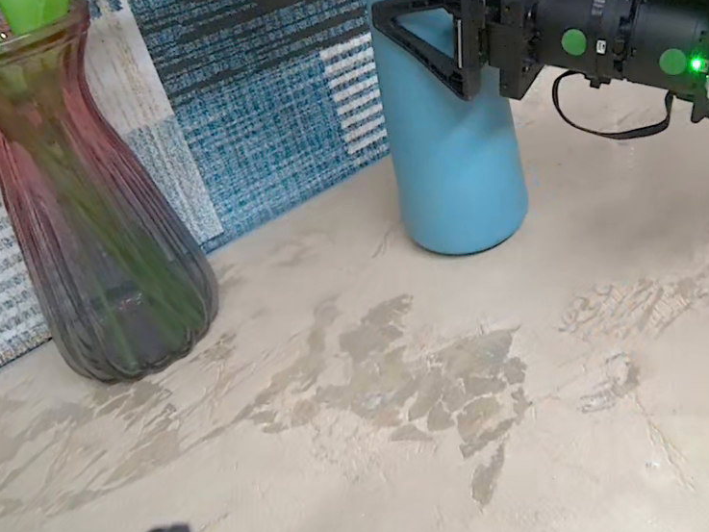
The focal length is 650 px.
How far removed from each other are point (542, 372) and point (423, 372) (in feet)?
0.245

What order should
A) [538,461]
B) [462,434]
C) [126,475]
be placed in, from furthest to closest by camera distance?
[126,475] → [462,434] → [538,461]

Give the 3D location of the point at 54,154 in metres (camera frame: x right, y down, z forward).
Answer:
(-0.167, -0.064, 0.424)

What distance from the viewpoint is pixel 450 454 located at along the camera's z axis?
1.184 ft

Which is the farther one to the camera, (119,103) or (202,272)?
(119,103)

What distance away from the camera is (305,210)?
0.616m

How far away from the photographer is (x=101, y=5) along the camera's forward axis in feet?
1.751

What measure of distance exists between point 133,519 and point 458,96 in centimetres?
28.9

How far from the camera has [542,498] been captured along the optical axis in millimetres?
322

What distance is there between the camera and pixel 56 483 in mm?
439

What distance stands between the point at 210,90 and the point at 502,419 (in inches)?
14.95

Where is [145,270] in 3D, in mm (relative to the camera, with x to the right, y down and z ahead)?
(-129, 0, 472)

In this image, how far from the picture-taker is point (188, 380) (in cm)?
47.6

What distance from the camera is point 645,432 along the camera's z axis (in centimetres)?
32.8

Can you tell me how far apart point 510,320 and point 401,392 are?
83 mm

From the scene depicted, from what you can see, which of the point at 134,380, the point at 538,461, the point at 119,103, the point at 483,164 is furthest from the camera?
the point at 119,103

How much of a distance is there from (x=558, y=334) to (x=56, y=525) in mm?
297

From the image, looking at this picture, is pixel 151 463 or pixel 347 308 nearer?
pixel 151 463

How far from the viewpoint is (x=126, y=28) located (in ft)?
1.796

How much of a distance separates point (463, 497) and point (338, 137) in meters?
0.411

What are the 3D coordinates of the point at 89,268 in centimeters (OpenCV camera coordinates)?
(-15.6, -0.2, 45.4)

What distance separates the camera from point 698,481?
29.8cm

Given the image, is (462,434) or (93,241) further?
(93,241)
